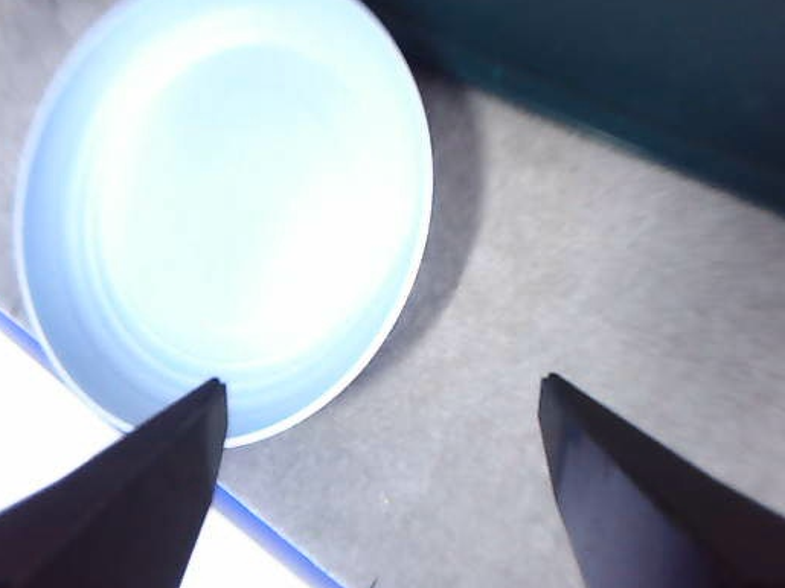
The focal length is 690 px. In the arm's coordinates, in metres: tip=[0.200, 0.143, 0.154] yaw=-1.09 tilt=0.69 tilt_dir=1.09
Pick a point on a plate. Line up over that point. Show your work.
Plate: pixel (226, 195)
Going straight down, the gripper lands at: (543, 378)
Gap right in the image ≈ -0.135 m
Gap up in the image ≈ 0.076 m
Image right, in the arm's axes = (cos(yaw), sin(yaw)) = (cos(-1.09), sin(-1.09)) = (0.462, -0.887)
Image up, in the arm's axes = (-sin(yaw), cos(yaw)) = (0.887, 0.462)
Move = gap right * image right + gap up * image up = -0.135 * (0.462, -0.887) + 0.076 * (0.887, 0.462) = (0.005, 0.155) m
New position = tip + move = (0.200, 0.143) + (0.005, 0.155) = (0.205, 0.298) m
Distance to move = sqrt(0.005^2 + 0.155^2) = 0.155 m
Lined up to begin with (within 0.02 m)? 0.155 >= 0.02, so no
